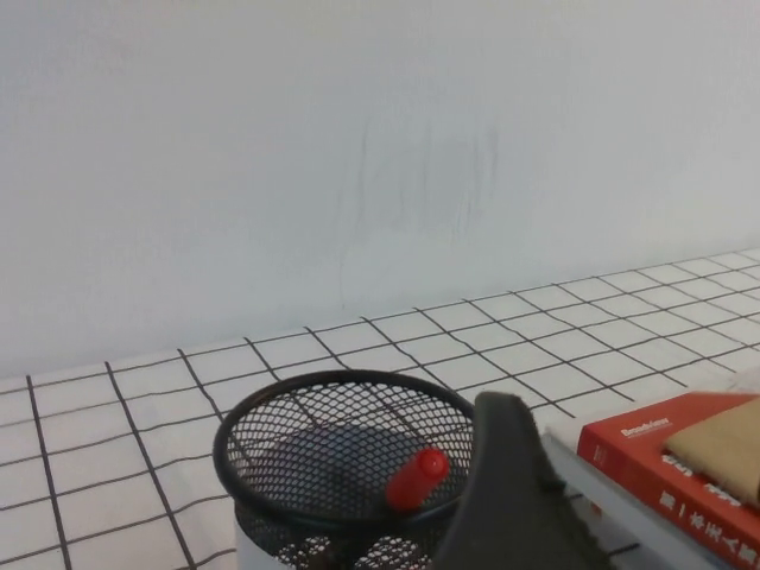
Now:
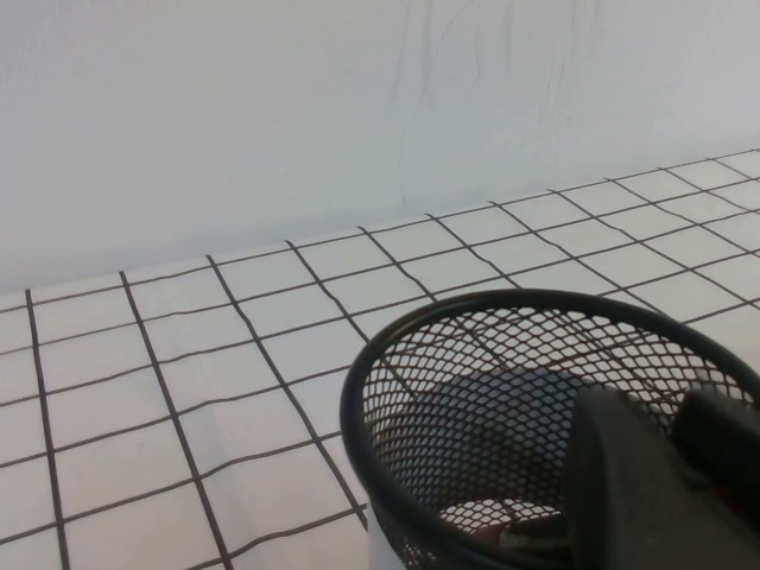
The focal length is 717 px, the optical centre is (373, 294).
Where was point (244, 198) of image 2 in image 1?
[211, 302]
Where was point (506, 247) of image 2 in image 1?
[424, 344]
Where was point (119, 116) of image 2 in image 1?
[115, 237]
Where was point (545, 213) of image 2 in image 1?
[457, 317]
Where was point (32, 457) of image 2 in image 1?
[38, 500]
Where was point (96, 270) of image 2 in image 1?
[86, 360]
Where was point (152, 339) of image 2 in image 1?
[132, 413]
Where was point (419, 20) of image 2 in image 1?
[354, 169]
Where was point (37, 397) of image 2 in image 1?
[40, 456]
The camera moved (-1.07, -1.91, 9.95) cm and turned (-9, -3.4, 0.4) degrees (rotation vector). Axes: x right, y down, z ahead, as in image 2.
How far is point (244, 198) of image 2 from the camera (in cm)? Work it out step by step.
Same point in image 1: (211, 302)
Lens distortion: small
With the camera's turn undone = (211, 302) rotated by (9, 3.4, -0.4) degrees = (253, 190)
Parallax in x = 253 - 244 = 9 px, too small to triangulate
Depth by eye ~ 42.7 cm
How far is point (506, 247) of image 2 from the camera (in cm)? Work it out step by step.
Same point in image 1: (424, 344)
Lens distortion: small
With the camera's turn undone = (424, 344) rotated by (9, 3.4, -0.4) degrees = (467, 231)
Parallax in x = 467 - 506 = -39 px
Pixels from centre = 467 - 373 = 94 px
Depth = (focal length * move right - pixels from centre * move ahead) / parallax = (717 * (-1.07) - 94 * 9.95) / (-39) = (-767.19 - 935.3) / (-39) = -1702.49 / (-39) = 43.7 cm
